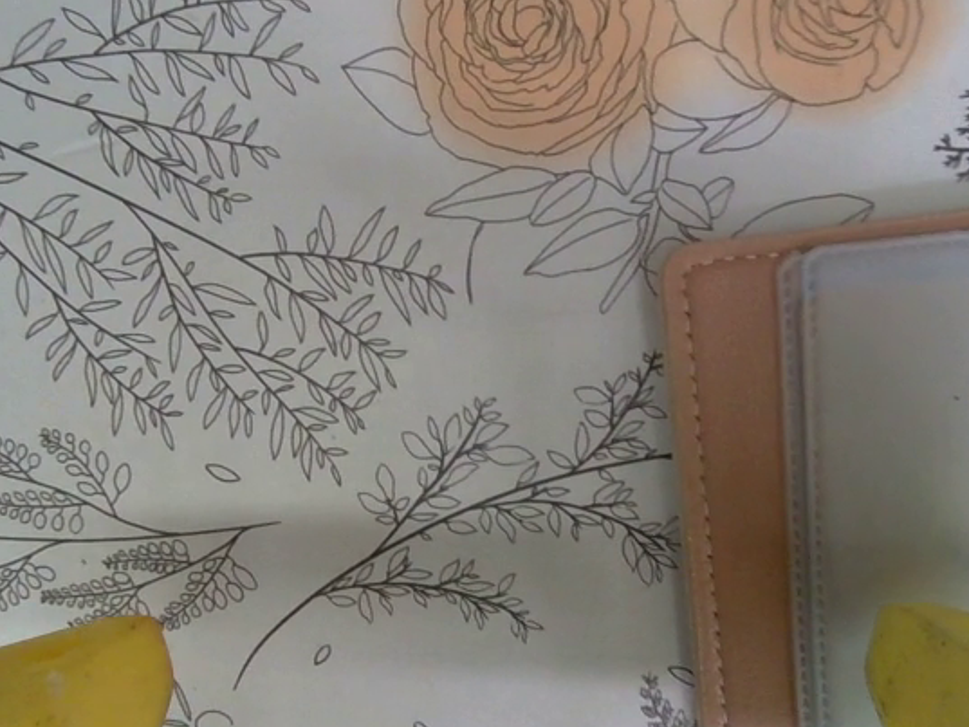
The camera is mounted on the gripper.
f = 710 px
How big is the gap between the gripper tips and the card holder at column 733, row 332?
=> Approx. 5.2 centimeters
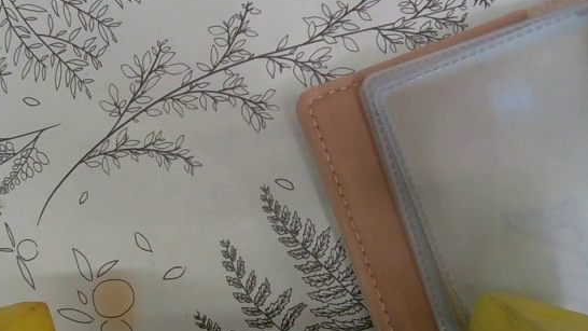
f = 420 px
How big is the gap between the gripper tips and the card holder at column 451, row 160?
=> Approx. 5.8 centimeters
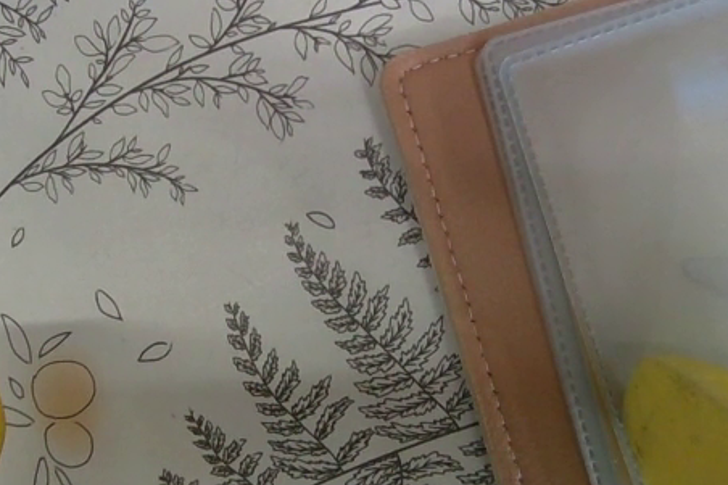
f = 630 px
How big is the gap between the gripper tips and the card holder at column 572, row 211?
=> Approx. 5.2 centimeters
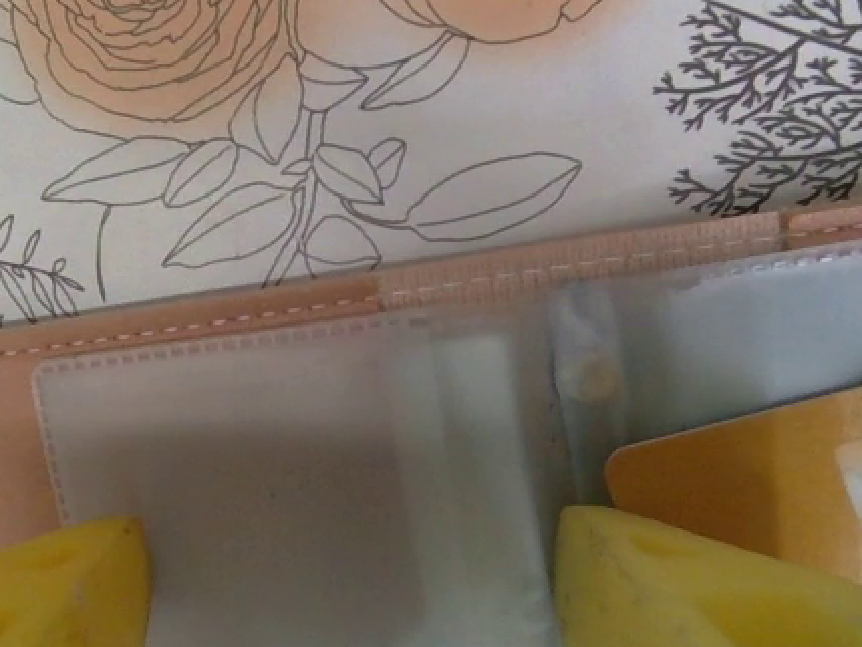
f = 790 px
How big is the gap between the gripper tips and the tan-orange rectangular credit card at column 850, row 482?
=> Approx. 5.5 centimeters
